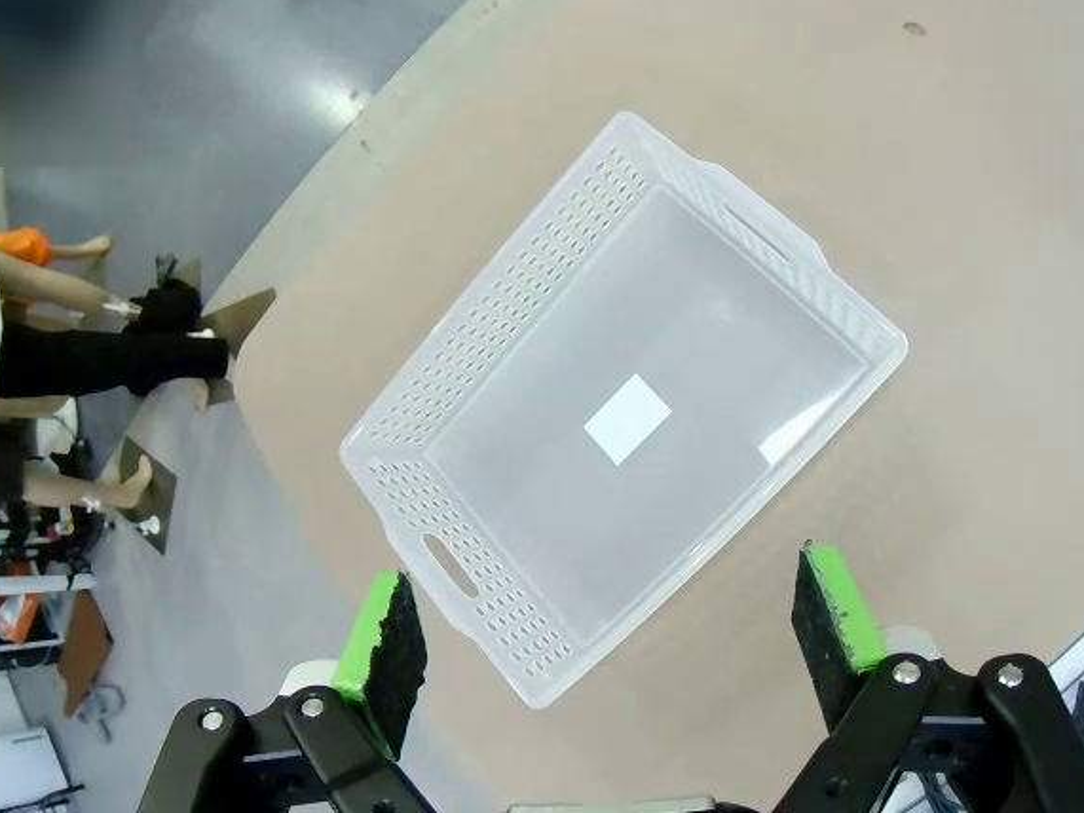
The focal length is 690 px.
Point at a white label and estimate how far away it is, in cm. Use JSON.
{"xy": [631, 415], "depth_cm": 43.0}
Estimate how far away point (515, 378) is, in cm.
45.6
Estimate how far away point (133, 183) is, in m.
1.857
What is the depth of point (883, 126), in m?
0.414
